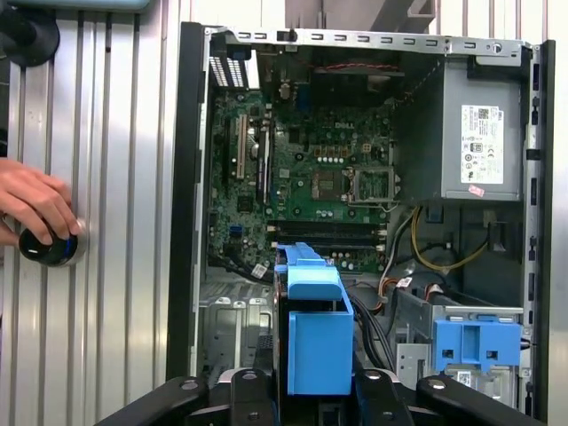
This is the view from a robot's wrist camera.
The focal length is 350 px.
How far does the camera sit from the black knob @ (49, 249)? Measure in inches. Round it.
17 in
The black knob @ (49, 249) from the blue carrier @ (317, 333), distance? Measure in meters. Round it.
0.45 m
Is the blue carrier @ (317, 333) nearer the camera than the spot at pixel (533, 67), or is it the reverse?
the blue carrier @ (317, 333)
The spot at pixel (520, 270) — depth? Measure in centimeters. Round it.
35 cm
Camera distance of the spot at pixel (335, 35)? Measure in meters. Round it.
0.33 m
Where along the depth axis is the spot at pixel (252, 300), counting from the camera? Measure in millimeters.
343 mm
